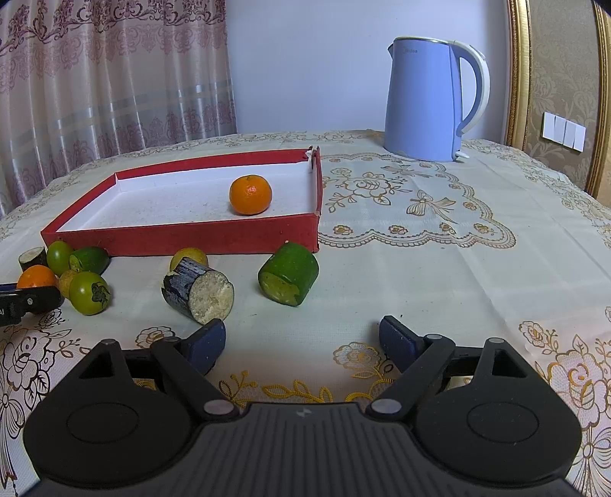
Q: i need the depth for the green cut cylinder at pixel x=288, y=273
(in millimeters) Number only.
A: 163
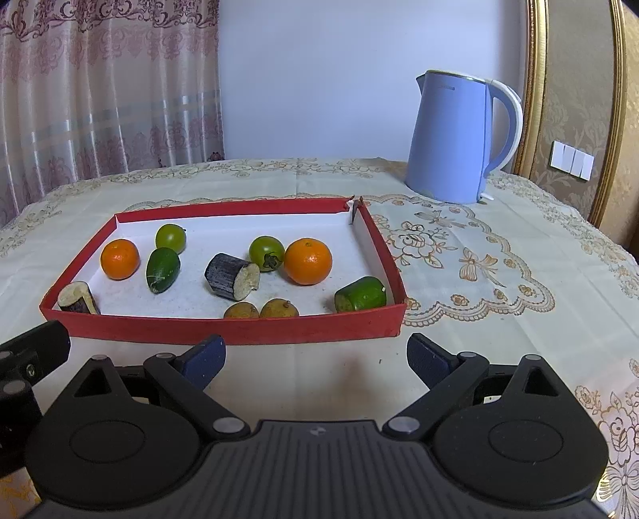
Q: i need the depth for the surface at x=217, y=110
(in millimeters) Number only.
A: 1154
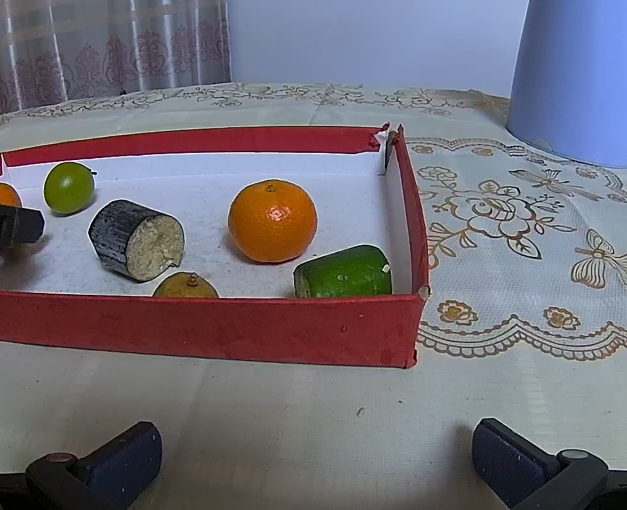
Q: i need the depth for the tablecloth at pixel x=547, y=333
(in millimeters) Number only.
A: 191
